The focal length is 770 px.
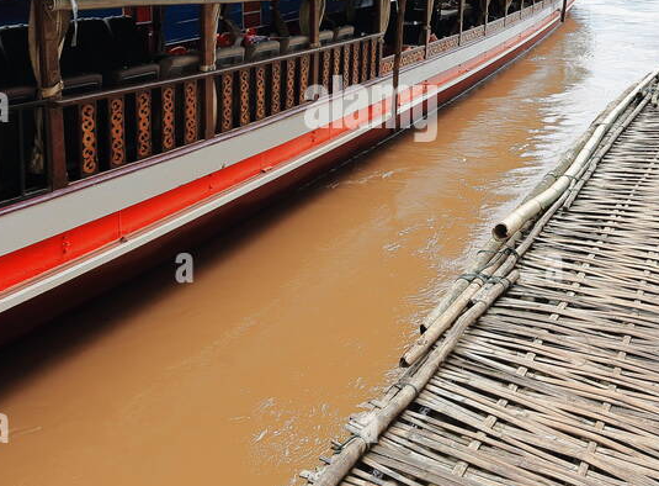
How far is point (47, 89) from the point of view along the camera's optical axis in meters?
5.30

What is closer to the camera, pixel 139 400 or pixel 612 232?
pixel 139 400

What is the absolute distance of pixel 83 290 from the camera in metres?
6.03

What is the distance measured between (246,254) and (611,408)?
433 centimetres

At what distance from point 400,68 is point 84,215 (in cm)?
702

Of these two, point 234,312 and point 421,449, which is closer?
point 421,449

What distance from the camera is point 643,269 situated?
570 centimetres

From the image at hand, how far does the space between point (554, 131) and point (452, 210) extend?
4889mm

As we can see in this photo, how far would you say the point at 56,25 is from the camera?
5.18 meters

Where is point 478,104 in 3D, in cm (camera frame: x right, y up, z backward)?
(305, 284, -1542)

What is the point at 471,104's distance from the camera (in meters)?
15.4

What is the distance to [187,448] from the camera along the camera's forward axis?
16.3ft

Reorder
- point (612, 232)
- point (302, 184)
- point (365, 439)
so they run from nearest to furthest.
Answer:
point (365, 439), point (612, 232), point (302, 184)

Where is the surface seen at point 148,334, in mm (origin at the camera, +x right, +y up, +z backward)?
(-1394, -692, -6218)

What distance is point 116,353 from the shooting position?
5.95 meters

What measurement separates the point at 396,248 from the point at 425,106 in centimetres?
563

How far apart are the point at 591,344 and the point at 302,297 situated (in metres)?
2.85

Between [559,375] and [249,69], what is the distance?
4436 millimetres

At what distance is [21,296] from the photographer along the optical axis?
5.25 metres

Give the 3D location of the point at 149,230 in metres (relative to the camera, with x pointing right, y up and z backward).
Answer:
(-1.45, 0.12, -6.43)

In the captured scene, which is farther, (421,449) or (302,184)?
(302,184)

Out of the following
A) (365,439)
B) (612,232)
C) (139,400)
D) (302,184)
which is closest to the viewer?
(365,439)

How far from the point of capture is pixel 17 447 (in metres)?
4.96
